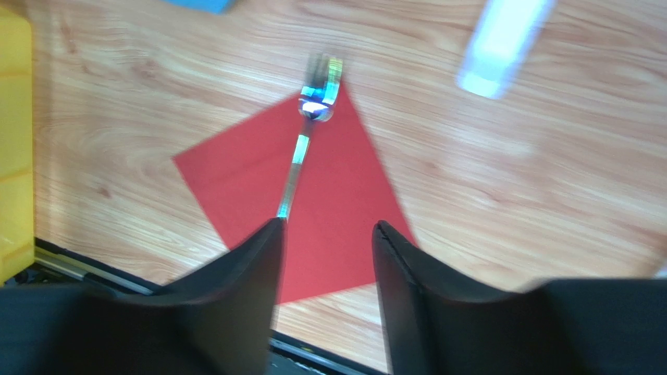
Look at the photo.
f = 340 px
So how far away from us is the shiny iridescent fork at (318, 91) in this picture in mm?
About 282 mm.

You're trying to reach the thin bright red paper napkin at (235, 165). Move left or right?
Left.

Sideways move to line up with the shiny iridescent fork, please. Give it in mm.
Left 9 mm.

